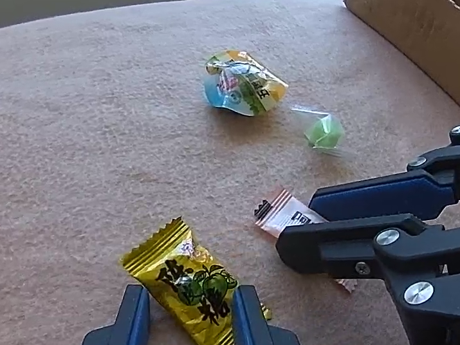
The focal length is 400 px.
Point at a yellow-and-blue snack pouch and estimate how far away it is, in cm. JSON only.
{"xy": [242, 83], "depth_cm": 17.9}
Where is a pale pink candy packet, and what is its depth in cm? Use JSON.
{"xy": [279, 214], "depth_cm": 14.8}
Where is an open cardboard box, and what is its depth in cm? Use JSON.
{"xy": [443, 38], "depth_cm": 21.7}
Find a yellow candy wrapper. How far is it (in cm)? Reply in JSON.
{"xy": [190, 288], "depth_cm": 12.2}
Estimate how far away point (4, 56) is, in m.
0.199
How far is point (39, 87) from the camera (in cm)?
18.5
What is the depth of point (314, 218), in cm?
15.0
